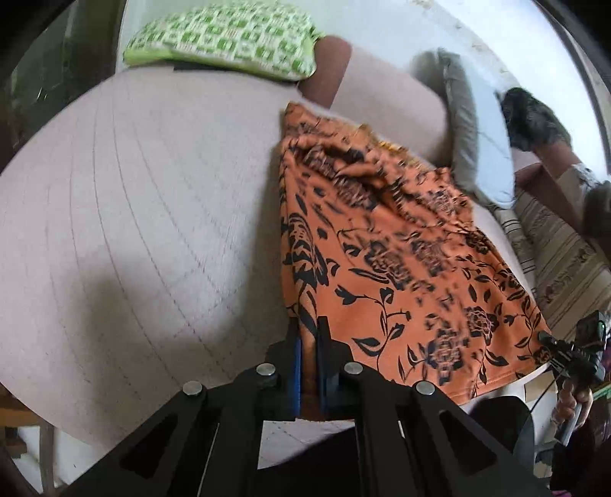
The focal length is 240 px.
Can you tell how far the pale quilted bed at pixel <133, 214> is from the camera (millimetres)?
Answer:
178 mm
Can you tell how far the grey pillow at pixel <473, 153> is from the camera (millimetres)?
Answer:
512 mm
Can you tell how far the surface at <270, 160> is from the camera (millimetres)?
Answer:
292 mm
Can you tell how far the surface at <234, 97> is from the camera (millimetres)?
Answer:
362 mm
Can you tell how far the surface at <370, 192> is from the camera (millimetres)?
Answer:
328 mm
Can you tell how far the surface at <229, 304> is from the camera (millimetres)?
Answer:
177 mm
